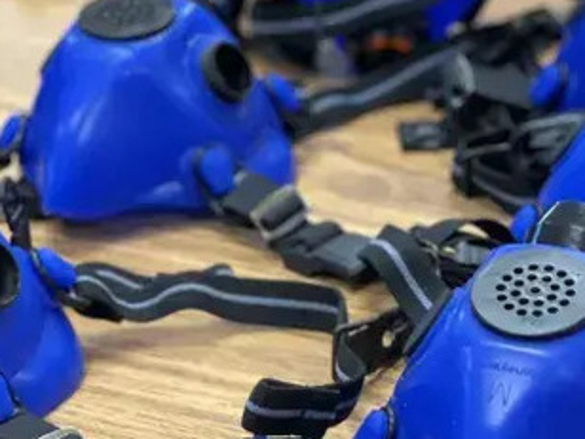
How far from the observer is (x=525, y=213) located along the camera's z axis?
0.91 metres

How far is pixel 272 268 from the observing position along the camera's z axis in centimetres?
100

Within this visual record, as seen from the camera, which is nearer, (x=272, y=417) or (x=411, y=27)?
(x=272, y=417)

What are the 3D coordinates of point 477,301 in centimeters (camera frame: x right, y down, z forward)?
(8, 4, 77)

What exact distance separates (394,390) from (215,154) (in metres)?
0.27

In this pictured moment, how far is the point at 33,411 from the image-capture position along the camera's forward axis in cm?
88

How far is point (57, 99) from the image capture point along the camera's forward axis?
1.03m

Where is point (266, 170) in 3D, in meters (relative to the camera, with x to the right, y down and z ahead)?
(-0.02, -0.03, 1.07)

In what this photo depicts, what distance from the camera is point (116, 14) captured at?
3.45ft

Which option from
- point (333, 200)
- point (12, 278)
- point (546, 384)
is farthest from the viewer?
point (333, 200)

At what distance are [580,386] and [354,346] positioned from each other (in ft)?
0.57

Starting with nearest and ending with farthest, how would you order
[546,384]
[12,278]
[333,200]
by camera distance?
[546,384]
[12,278]
[333,200]

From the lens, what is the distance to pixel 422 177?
1.08 meters

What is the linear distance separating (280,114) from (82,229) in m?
0.16

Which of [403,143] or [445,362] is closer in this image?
[445,362]

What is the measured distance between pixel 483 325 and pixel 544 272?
4 centimetres

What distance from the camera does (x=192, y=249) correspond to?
40.2 inches

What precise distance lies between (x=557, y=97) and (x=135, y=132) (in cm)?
27

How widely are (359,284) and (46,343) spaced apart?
19 centimetres

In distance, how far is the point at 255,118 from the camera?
107 centimetres

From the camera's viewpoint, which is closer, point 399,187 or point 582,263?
point 582,263

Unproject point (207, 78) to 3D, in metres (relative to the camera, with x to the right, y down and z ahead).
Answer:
(-0.05, -0.09, 1.03)

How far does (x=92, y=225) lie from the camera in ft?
3.43
